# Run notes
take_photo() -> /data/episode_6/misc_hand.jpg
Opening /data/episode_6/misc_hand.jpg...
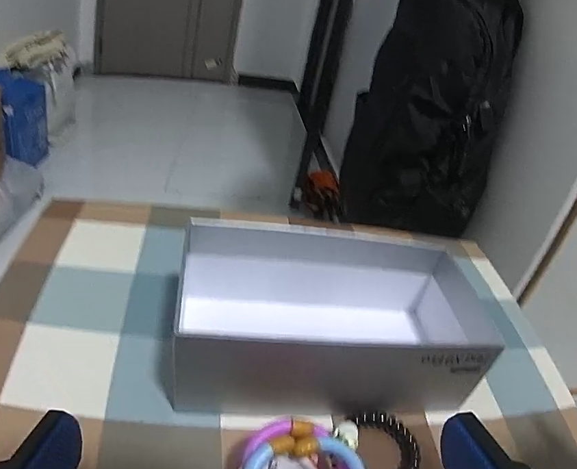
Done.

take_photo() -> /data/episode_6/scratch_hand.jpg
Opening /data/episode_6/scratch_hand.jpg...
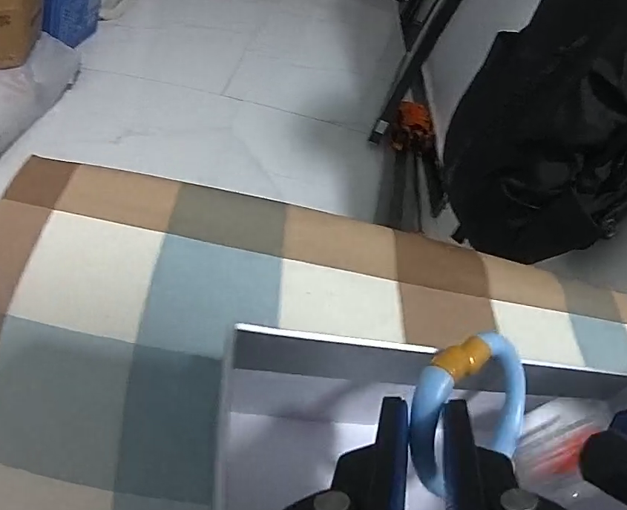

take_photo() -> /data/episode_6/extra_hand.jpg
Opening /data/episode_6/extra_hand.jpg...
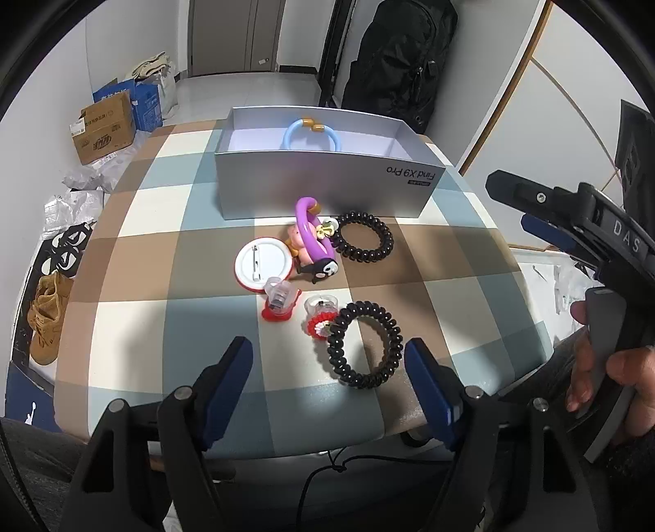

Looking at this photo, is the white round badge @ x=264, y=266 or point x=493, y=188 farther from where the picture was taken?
The white round badge @ x=264, y=266 is the more distant one.

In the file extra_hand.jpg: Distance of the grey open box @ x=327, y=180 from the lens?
17.7 cm or so.

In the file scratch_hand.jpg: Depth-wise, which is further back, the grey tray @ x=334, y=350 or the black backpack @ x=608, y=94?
I think the black backpack.

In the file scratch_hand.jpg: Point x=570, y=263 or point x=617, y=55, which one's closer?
point x=617, y=55

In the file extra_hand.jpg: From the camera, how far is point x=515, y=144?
Somewhere near 36.9 cm.

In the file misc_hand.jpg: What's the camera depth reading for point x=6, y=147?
I'd estimate 105.5 cm.

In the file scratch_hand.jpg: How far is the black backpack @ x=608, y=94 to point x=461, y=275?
Close to 24.7 cm.

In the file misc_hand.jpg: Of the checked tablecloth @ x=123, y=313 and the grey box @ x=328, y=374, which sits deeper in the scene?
Farther: the checked tablecloth

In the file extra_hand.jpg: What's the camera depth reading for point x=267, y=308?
Its depth is about 15.4 cm.

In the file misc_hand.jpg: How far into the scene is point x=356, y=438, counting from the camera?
20.2 cm.

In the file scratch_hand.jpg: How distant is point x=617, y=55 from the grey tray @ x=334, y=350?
They're about 37.7 cm apart.

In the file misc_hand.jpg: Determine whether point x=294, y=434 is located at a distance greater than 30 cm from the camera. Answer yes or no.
no

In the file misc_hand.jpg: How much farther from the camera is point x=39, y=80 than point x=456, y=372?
It's 95.2 cm deeper.

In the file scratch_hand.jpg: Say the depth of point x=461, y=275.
26.3 cm.

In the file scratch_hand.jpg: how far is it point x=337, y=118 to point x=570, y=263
Roughly 78.1 cm in a straight line.

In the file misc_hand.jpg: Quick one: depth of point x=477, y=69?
Approximately 45.9 cm.

